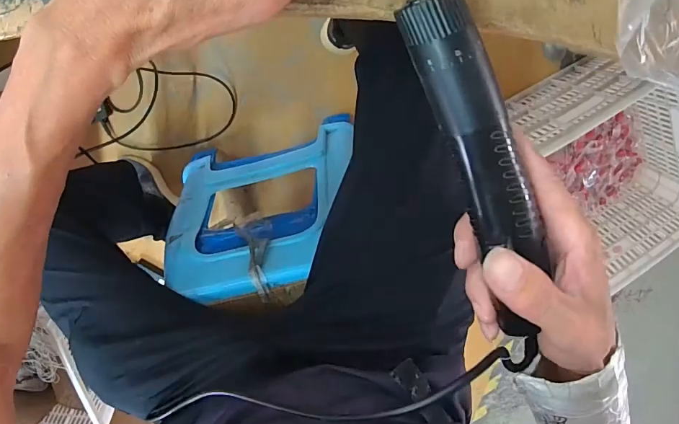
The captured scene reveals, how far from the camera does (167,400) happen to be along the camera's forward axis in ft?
1.404

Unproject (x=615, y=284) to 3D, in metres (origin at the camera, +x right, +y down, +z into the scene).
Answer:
(0.658, 0.168, 0.892)

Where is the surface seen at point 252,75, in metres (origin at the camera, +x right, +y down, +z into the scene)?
(-0.189, -0.304, 0.939)

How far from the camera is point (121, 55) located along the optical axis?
15.6 centimetres

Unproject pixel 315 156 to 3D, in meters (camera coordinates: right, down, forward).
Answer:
(-0.044, -0.101, 0.799)

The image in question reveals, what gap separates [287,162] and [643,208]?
93.9 cm

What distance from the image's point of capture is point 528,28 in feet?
0.693

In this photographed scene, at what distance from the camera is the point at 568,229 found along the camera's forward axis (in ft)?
0.722

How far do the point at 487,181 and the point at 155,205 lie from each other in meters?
0.811

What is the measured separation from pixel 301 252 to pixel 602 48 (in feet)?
1.329

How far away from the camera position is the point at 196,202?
28.66 inches

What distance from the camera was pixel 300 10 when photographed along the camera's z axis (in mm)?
200

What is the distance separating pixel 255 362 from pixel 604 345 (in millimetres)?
322

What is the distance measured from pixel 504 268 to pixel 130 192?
0.748 metres

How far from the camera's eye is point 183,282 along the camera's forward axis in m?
0.541

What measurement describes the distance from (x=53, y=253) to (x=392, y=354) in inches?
15.77

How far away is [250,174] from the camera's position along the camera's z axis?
2.575 ft

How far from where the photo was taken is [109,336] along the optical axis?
0.416 meters
